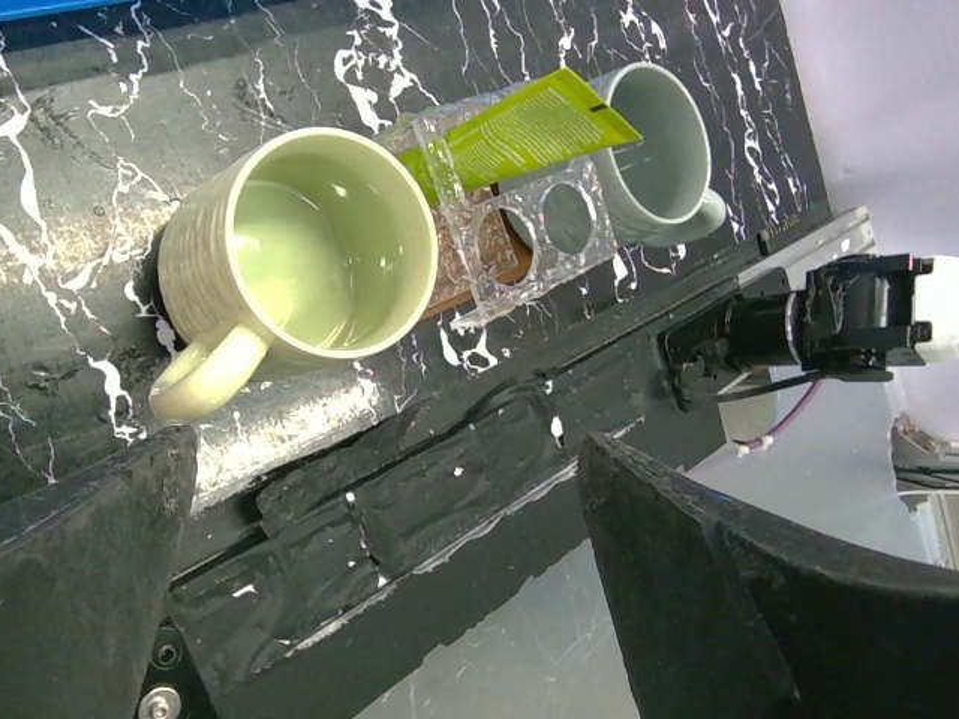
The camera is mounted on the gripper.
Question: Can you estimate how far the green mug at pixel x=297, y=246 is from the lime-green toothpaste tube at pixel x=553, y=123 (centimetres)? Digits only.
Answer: 13.5

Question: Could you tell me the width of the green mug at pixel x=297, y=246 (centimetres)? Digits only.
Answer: 7.9

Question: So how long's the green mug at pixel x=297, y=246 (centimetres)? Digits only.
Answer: 11.9

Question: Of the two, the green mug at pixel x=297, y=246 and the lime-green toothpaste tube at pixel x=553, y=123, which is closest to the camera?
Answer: lime-green toothpaste tube

